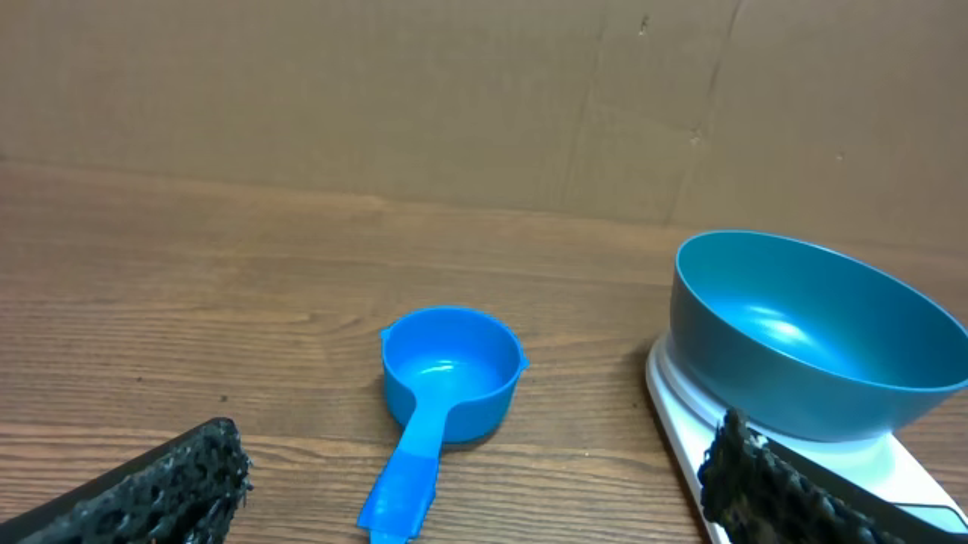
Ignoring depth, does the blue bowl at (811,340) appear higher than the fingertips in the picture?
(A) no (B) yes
B
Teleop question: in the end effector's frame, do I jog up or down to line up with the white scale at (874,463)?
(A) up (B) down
B
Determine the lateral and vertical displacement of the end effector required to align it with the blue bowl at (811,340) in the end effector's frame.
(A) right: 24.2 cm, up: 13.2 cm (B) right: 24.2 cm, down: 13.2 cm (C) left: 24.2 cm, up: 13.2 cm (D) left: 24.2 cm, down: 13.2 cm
B
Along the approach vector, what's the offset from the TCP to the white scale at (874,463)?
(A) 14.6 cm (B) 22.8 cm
A
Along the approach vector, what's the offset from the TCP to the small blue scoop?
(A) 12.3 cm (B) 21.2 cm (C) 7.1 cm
B
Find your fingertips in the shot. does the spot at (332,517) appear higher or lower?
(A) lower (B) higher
A
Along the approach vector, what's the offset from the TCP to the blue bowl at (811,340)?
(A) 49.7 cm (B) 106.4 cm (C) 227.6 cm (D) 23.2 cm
D
